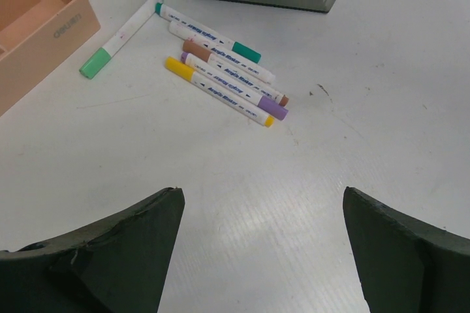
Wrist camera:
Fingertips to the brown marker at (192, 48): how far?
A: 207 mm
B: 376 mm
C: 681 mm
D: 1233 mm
A: 207 mm

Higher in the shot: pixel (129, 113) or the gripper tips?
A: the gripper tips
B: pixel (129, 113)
B: pixel (129, 113)

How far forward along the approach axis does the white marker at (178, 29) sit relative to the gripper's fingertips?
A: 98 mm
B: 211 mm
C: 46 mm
B: 211 mm

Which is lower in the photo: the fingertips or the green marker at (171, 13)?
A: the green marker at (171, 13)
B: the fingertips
B: the fingertips

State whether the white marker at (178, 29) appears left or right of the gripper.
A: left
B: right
A: left

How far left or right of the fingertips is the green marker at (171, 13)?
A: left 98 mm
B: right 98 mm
A: left 98 mm

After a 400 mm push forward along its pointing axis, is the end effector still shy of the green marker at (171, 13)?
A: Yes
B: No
B: No

